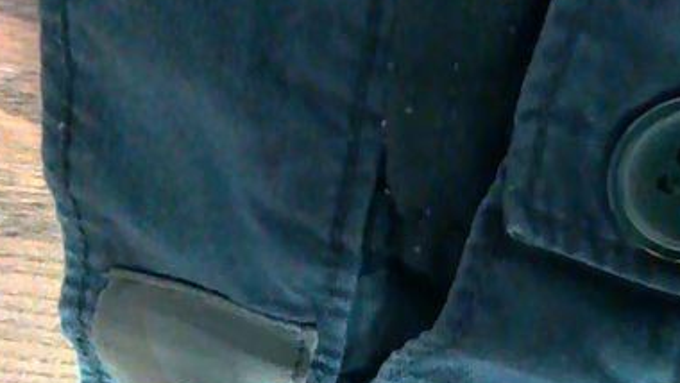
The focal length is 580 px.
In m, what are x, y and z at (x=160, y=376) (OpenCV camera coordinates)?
(-0.027, 0.028, 0.090)

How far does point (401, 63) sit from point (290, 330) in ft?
0.13

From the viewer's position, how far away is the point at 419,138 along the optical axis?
0.07 m

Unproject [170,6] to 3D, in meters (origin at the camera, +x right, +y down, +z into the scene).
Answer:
(-0.019, -0.021, 0.070)

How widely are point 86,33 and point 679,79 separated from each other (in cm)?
6.8

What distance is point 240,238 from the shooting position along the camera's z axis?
0.264 ft

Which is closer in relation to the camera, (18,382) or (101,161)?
(101,161)

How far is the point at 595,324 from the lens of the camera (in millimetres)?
76

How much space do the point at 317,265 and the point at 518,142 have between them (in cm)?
3.1

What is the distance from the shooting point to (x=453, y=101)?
0.07 meters

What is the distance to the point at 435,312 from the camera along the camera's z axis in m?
0.08

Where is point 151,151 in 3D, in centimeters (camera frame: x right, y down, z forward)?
(-2.4, -0.5, 7.8)

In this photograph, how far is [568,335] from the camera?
77 mm

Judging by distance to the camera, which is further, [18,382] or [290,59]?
[18,382]

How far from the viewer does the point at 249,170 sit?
0.08m

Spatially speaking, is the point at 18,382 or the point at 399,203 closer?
the point at 399,203

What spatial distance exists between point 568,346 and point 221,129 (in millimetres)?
55

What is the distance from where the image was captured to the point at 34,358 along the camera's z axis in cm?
9.9

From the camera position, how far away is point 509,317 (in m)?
0.08

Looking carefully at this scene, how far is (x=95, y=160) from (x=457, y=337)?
0.176 ft
